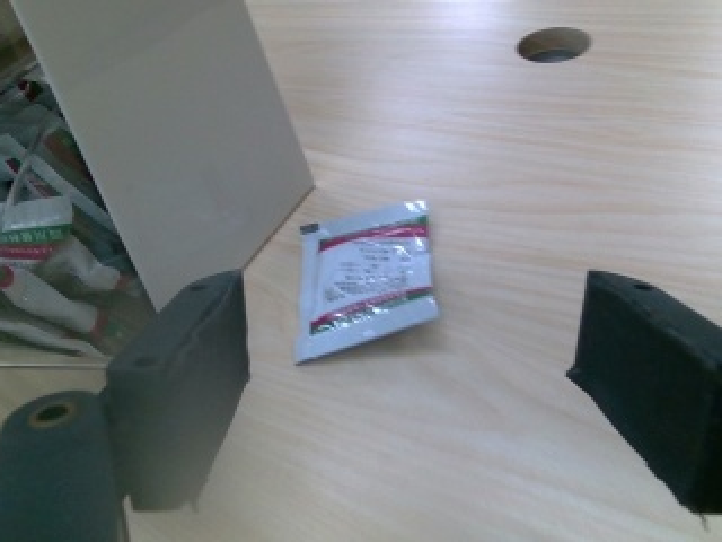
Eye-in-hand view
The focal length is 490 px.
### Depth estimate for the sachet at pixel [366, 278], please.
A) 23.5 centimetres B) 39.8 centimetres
A

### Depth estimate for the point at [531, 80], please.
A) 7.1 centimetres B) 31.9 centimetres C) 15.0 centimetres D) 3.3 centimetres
B

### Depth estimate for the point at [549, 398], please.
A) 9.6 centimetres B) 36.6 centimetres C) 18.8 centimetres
C

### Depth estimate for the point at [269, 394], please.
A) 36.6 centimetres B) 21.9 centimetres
B

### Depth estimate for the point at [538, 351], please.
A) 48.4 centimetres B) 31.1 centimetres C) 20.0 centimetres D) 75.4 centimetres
C

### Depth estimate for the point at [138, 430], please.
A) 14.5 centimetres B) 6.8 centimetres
B

